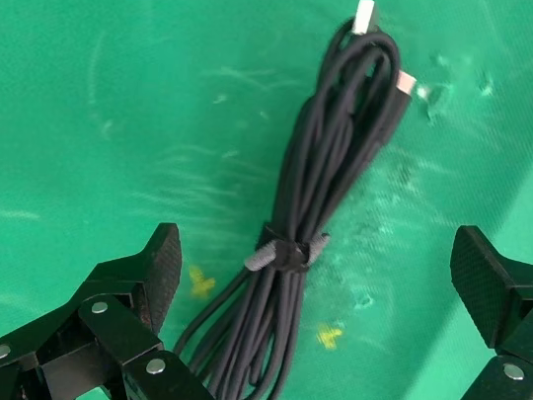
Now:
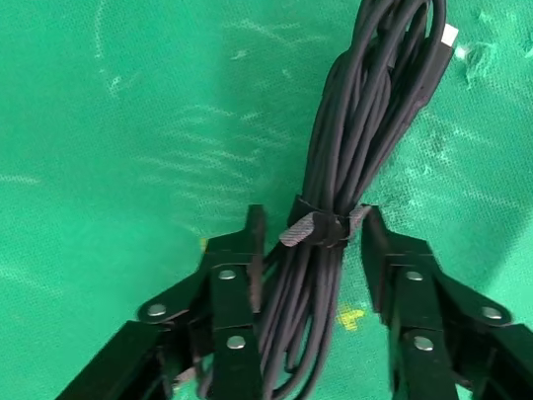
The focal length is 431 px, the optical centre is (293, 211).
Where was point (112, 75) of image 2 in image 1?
[104, 119]
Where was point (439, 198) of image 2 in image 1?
[408, 224]
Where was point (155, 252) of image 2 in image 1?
hidden
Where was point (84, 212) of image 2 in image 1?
[81, 244]
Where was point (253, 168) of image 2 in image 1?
[235, 201]
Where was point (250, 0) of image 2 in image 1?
[228, 50]
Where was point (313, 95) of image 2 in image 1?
[288, 133]
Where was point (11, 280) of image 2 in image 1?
[14, 307]
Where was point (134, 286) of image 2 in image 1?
hidden
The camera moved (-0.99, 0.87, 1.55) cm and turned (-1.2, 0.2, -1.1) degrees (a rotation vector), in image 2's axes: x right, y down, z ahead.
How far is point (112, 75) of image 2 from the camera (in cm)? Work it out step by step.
In image 1: (104, 119)
Lens distortion: small
With the camera's turn undone = (104, 119) rotated by (1.2, -0.2, 1.1) degrees = (103, 106)
Disparity in y = 106 - 75 = 31 px
Pixels from centre = 106 - 211 = -105 px
Depth = (focal length × move down - pixels from centre × move ahead) / disparity = (431 × 0.87 - (-105) × 1.55) / 31 = (374.97 - (-162.75)) / 31 = 537.72 / 31 = 17.3 cm
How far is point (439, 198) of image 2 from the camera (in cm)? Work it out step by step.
In image 1: (408, 224)
Lens distortion: small
With the camera's turn undone = (408, 224) rotated by (1.2, -0.2, 1.1) degrees = (406, 217)
Disparity in x = 406 - 439 = -33 px
Pixels from centre = 406 - 293 = 113 px
Depth = (focal length × move right - pixels from centre × move ahead) / disparity = (431 × (-0.99) - 113 × 1.55) / (-33) = (-426.69 - 175.15) / (-33) = -601.84 / (-33) = 18.2 cm
